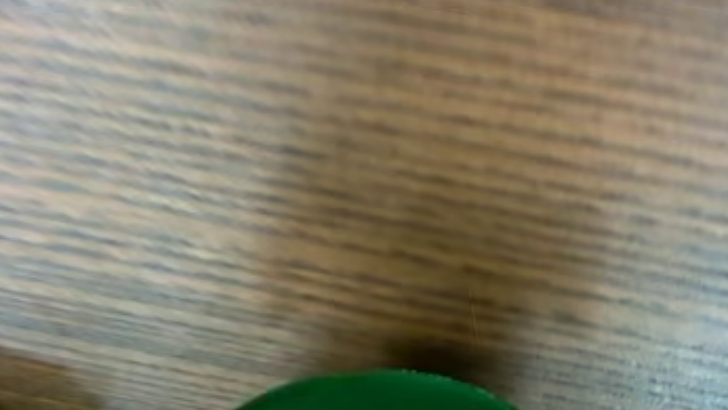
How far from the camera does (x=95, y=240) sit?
111mm

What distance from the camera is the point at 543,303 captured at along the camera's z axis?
0.344 ft

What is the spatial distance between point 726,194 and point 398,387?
0.054 metres

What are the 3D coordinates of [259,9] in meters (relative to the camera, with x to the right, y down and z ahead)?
(-0.013, -0.025, 0.091)

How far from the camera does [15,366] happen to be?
4.96 inches

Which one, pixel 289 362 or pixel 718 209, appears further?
pixel 289 362

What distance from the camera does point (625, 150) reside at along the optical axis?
0.092m

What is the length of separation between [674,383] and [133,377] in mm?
94

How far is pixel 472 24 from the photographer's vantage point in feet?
0.288

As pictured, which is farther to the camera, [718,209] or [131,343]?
[131,343]

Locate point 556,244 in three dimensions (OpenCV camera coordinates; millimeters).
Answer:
(29, 6, 100)

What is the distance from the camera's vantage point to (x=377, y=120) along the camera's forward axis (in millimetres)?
95

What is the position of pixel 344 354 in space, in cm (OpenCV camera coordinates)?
(-0.3, 2.5, 11.5)

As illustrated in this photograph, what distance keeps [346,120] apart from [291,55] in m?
0.011

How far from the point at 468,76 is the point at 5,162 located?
0.071m

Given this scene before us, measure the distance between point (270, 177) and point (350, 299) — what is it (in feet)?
0.078

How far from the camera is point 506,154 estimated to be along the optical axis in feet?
0.311

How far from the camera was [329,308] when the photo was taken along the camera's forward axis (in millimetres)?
111

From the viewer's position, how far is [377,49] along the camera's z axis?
9.1 cm

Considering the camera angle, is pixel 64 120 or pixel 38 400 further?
pixel 38 400
